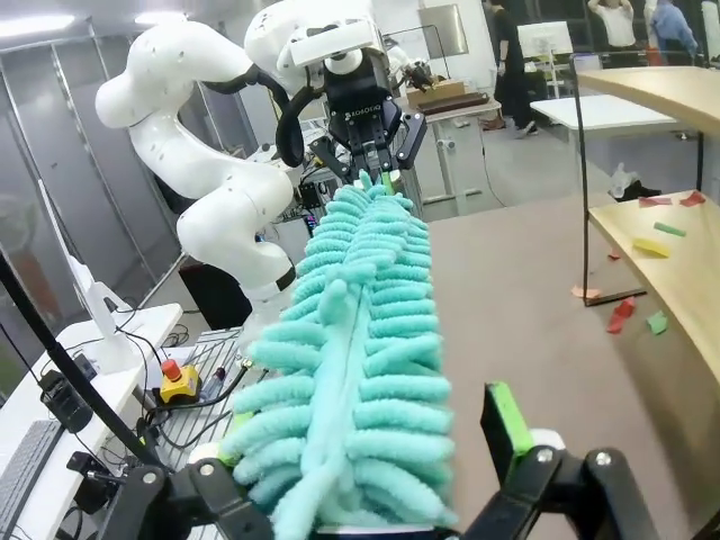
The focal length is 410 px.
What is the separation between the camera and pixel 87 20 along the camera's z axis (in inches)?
105.18

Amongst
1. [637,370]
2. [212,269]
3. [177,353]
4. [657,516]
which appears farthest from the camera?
[212,269]

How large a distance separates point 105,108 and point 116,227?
3.199m

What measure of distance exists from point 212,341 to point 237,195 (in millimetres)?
519

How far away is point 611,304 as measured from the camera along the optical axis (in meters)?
0.535

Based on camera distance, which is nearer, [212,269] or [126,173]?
[212,269]

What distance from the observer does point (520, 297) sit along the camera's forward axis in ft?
2.032

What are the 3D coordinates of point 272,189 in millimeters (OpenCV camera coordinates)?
(-163, -172, 735)

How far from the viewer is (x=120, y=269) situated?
3276 millimetres

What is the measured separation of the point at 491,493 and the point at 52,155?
366.9cm

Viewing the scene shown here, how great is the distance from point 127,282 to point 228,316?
1682 mm

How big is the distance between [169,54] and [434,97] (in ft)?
6.147

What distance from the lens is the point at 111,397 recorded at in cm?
74.9

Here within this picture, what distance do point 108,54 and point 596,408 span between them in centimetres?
461.5

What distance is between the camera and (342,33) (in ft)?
1.050

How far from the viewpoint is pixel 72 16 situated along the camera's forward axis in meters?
2.482

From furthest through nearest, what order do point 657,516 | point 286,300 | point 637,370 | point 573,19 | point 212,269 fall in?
point 573,19 > point 212,269 > point 286,300 > point 637,370 > point 657,516

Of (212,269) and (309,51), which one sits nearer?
(309,51)

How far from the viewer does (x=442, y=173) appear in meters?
3.259

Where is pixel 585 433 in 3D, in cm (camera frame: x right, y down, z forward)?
(25.4, 17.1, 38.5)

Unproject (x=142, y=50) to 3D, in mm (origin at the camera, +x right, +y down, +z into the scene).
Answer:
(-372, -395, 541)

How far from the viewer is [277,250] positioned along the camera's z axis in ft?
2.563

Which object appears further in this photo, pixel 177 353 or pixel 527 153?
pixel 527 153
